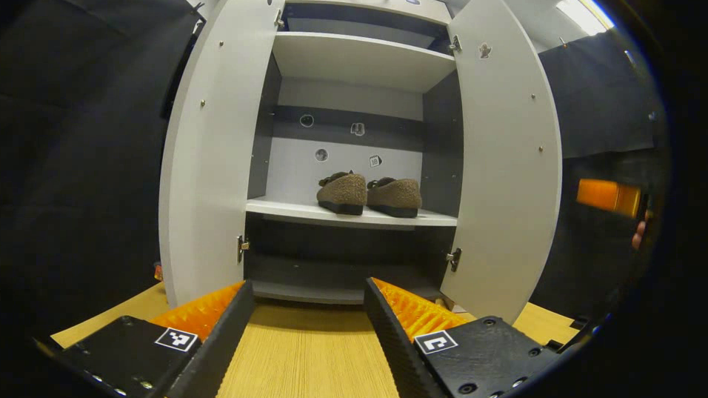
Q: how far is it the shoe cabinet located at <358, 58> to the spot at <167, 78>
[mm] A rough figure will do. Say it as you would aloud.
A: eight hundred thirty-seven millimetres
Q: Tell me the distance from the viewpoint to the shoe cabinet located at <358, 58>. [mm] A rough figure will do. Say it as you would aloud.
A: five hundred three millimetres
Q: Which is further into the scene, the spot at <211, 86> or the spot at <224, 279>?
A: the spot at <224, 279>
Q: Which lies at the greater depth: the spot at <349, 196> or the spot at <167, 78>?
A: the spot at <167, 78>
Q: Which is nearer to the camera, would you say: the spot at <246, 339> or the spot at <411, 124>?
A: the spot at <246, 339>
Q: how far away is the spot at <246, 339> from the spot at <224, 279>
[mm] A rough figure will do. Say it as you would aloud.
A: two hundred eight millimetres
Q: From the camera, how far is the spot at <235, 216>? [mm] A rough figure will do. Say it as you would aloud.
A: three hundred seventy-eight millimetres
